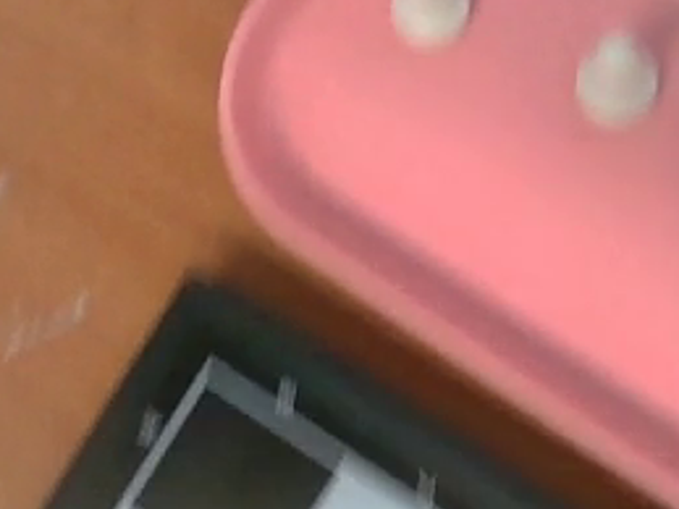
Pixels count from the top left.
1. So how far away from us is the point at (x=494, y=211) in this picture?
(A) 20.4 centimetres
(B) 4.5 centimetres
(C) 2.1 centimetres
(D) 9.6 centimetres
(A)
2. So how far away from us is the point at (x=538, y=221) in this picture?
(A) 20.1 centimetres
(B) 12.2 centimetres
(A)
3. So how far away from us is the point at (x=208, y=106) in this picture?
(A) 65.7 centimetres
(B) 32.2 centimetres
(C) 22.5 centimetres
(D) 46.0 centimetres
(C)
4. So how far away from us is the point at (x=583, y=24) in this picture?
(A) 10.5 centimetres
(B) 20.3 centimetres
(B)
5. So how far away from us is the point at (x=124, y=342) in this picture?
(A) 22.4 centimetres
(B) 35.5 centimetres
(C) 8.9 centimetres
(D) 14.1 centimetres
(A)
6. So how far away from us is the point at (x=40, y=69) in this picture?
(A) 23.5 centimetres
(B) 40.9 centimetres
(A)
